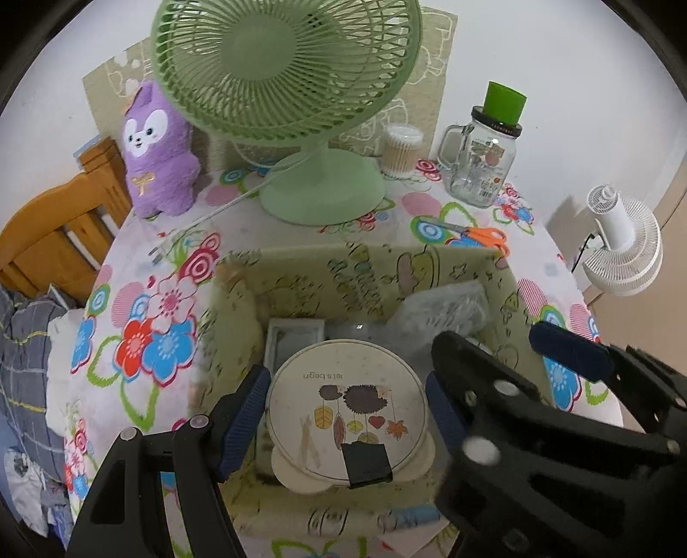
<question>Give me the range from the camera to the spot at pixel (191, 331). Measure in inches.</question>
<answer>9.1</answer>
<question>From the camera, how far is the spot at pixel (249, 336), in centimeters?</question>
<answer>17.8</answer>
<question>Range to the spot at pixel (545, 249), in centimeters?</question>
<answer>30.9</answer>
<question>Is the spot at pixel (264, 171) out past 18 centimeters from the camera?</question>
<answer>Yep</answer>
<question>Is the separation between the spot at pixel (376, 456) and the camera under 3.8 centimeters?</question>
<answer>Nope</answer>
